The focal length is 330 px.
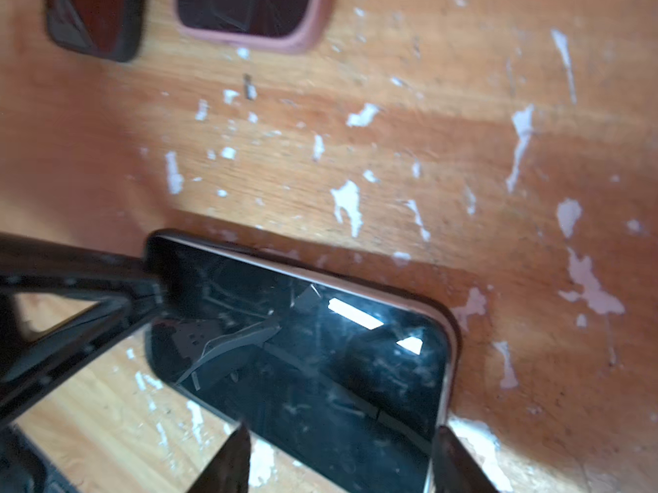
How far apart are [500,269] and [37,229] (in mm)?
289

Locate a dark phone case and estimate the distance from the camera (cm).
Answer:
(94, 15), 17.2 cm

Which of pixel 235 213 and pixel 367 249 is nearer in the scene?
pixel 367 249

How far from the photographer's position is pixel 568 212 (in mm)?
93

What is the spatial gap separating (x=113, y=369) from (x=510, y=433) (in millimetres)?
220

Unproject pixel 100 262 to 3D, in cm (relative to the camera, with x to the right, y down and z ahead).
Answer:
(-9.4, 0.6, 14.1)

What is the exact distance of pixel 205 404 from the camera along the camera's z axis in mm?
162

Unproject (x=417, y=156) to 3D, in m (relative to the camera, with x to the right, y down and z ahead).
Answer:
(0.030, -0.028, 0.112)

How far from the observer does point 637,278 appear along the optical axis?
0.087 m

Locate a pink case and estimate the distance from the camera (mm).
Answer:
[255,7], 126 mm

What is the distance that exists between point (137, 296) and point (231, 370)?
0.050 metres

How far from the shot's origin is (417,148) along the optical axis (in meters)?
0.112

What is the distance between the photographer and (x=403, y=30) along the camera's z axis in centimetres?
11.1

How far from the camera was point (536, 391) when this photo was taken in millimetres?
101

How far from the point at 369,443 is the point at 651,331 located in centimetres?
9.3

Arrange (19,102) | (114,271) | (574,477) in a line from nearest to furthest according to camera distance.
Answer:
(574,477) < (114,271) < (19,102)

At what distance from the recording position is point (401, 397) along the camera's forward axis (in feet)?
0.370

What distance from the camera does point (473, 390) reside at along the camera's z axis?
10.9 centimetres

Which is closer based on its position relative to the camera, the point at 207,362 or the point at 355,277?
the point at 355,277
